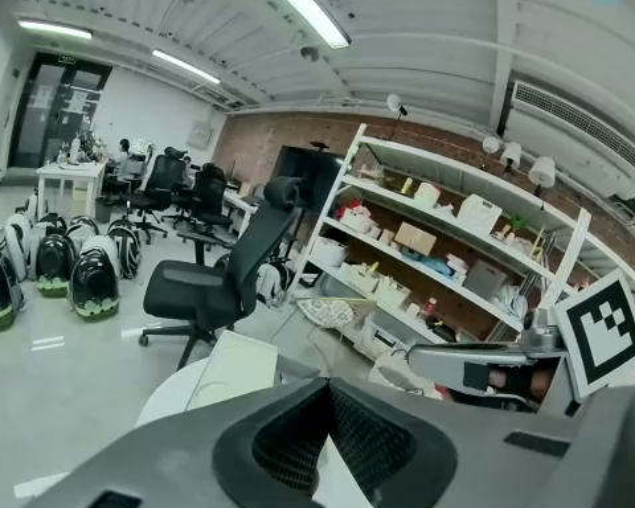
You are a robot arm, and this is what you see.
Prompt: Less than 0.1 m between the lens and the lid located at (244, 364)? Format: JSON
Response: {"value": false}

Prompt: So how far is the spot at pixel (216, 164) from the lid located at (244, 364) (m)? Format: JSON
Response: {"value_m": 5.14}

Prompt: The spot at pixel (148, 255) or the spot at pixel (427, 245): which one is nearer the camera? Format: JSON
Response: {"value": "spot at pixel (427, 245)"}

Prompt: In three-dimensional space, how far apart are the spot at pixel (450, 144) and the spot at pixel (148, 255) (m)? Format: JSON
Response: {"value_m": 3.37}

